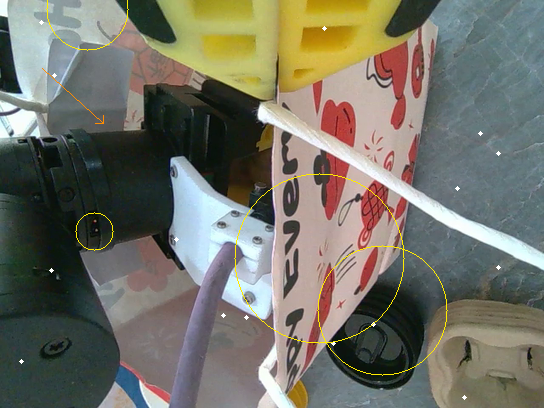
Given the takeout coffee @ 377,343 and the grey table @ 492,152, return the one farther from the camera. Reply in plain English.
The farther one is the takeout coffee.

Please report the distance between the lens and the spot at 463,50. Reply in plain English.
Maybe 28.0cm.

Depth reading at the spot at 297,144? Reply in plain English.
About 9.7cm.

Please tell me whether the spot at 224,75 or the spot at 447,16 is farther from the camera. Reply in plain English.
The spot at 447,16, by depth.

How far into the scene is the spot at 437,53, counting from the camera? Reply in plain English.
Approximately 29.0cm.

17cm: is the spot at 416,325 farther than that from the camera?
yes

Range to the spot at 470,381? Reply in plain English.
30.3cm or so.

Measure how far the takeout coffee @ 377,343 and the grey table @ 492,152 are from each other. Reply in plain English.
It comes to 21.2cm.

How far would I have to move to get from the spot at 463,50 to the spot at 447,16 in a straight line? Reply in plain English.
~3.2cm

